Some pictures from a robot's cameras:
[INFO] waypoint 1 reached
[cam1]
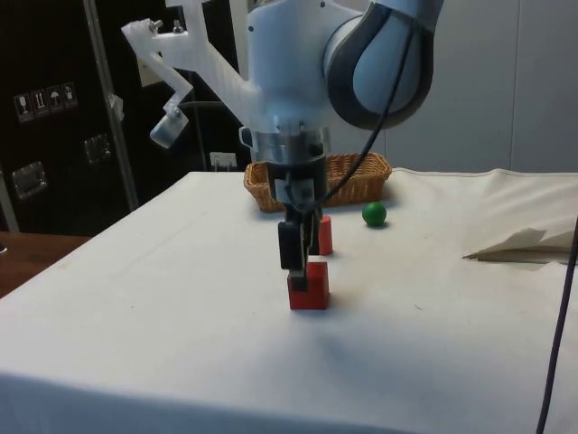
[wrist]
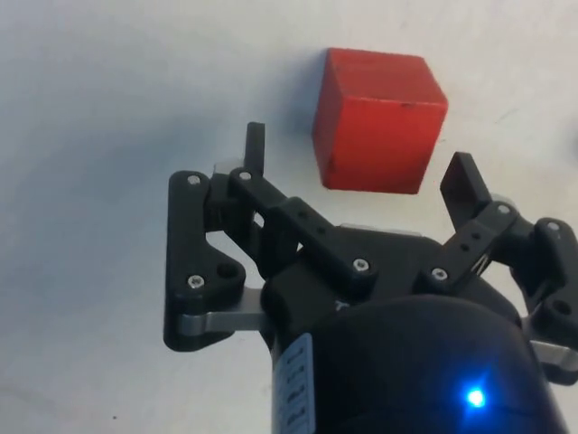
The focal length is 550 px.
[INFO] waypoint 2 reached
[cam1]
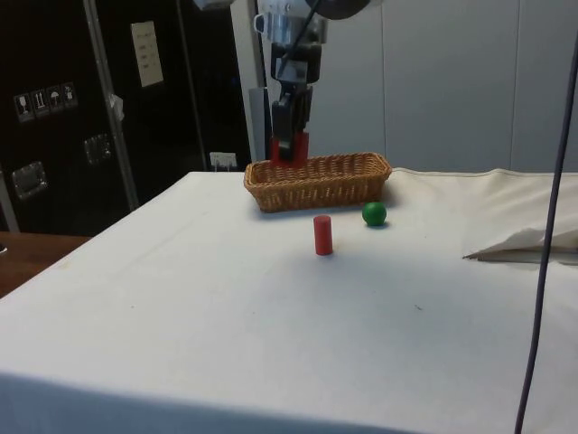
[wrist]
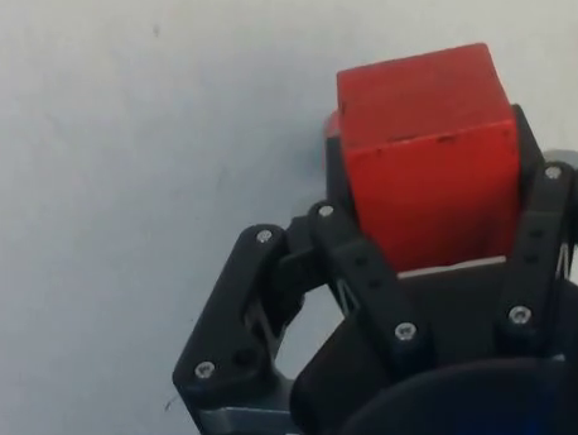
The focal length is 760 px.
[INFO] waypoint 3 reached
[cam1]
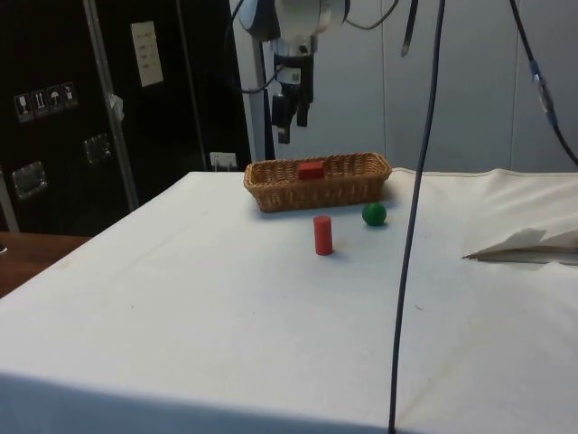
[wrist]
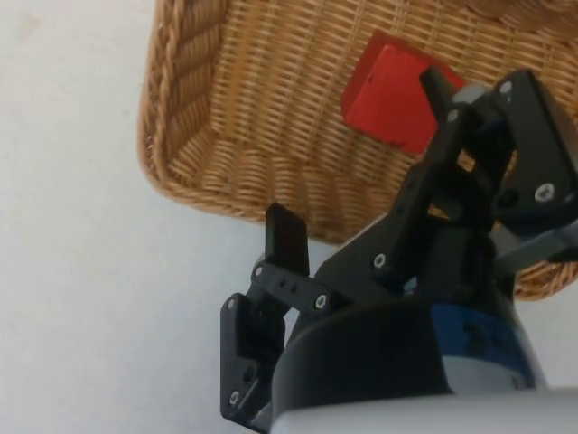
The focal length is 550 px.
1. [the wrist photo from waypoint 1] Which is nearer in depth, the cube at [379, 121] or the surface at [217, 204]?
surface at [217, 204]
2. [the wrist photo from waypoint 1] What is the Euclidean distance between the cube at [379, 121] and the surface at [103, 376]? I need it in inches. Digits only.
12.5
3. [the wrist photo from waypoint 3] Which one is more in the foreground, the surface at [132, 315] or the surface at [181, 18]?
surface at [181, 18]
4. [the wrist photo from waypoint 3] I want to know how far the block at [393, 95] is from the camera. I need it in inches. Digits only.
12.3
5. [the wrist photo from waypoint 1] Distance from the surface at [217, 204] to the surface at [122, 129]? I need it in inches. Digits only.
5.6
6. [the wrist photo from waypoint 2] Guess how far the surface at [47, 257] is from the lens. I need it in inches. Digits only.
18.5
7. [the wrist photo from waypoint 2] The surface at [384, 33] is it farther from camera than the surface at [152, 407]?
No.
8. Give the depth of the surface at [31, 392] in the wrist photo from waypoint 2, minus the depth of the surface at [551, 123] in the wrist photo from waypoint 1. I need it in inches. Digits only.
8.2
